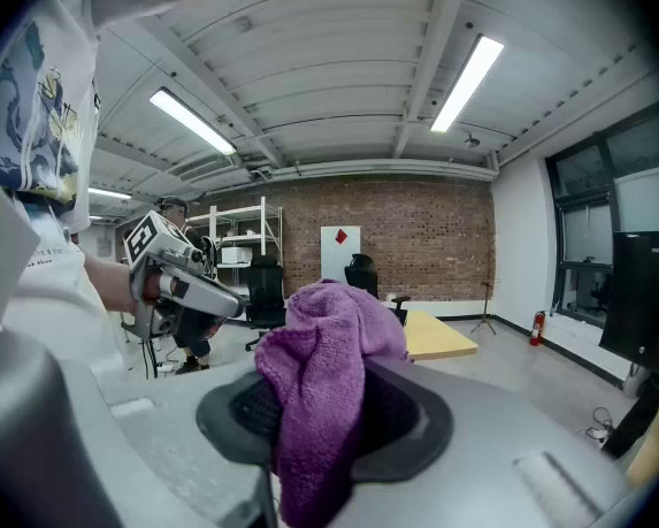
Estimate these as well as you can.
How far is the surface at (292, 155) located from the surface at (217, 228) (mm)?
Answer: About 1998 millimetres
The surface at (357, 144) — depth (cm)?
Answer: About 236 centimetres
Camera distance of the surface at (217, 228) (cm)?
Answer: About 307 centimetres
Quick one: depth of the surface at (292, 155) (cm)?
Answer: About 265 centimetres
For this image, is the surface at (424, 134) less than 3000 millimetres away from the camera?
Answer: Yes
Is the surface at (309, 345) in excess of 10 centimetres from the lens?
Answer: No
